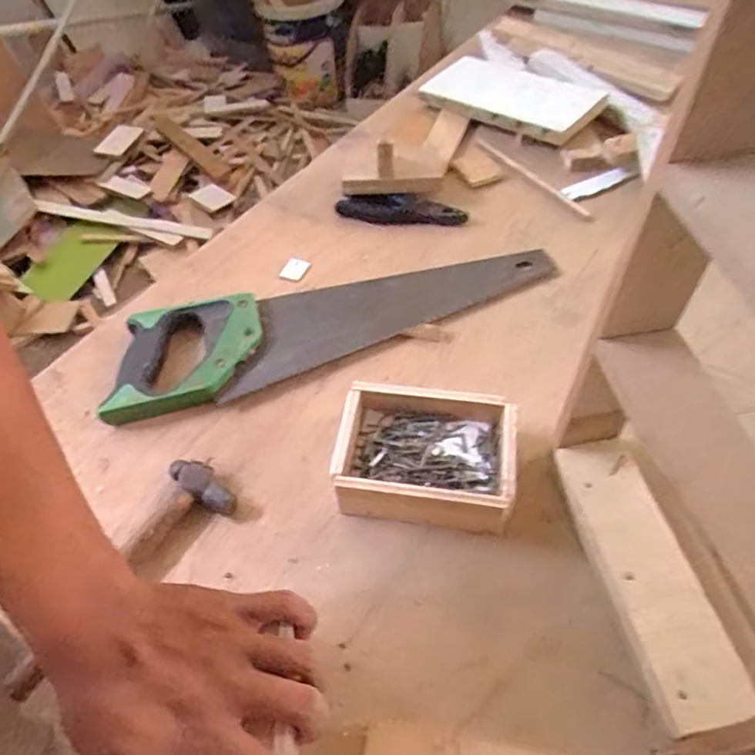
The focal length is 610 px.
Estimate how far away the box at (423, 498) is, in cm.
45.9
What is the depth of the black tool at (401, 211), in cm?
67.1
